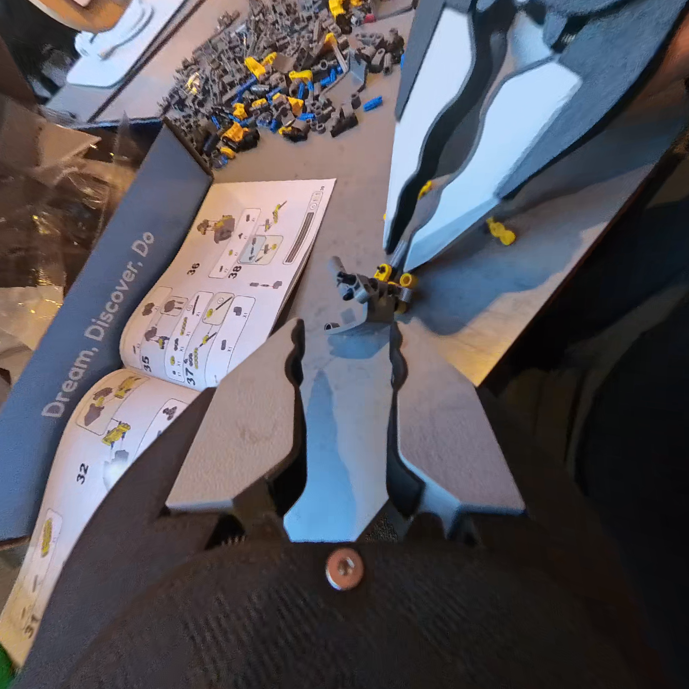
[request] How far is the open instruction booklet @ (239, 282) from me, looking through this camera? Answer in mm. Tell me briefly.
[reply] About 227mm.
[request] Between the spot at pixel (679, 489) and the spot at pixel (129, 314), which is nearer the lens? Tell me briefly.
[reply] That would be the spot at pixel (679, 489).
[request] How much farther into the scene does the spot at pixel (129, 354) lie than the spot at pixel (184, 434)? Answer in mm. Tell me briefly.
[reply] Something like 158mm.
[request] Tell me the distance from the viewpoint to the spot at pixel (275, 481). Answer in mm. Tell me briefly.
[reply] It's roughly 67mm from the lens.
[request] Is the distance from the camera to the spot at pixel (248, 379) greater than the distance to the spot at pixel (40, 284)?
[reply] no
